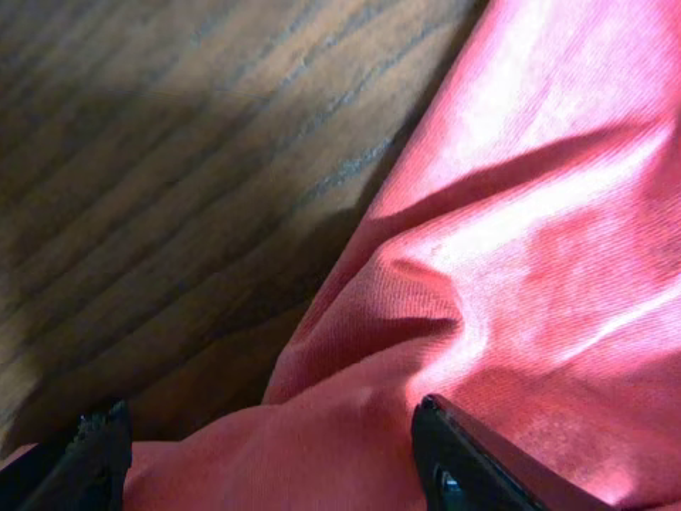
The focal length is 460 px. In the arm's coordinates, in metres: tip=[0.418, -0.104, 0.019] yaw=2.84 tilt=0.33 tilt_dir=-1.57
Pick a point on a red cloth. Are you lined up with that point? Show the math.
Red cloth: at (519, 297)
Where the gripper would land: (276, 387)
Error right in the image ~ 0.058 m
Error up in the image ~ 0.022 m
Image right, in the arm's axes = (cos(yaw), sin(yaw)) = (cos(2.84), sin(2.84)) = (-0.955, 0.297)
Image up, in the arm's axes = (-sin(yaw), cos(yaw)) = (-0.297, -0.955)
Move = error right * image right + error up * image up = 0.058 * (-0.955, 0.297) + 0.022 * (-0.297, -0.955) = (-0.062, -0.004) m
Target = tip + move = (0.418, -0.104) + (-0.062, -0.004) = (0.356, -0.108) m
Distance to move = sqrt((-0.062)**2 + (-0.004)**2) = 0.062 m
Lined up (within 0.02 m)? 0.062 >= 0.02, so no
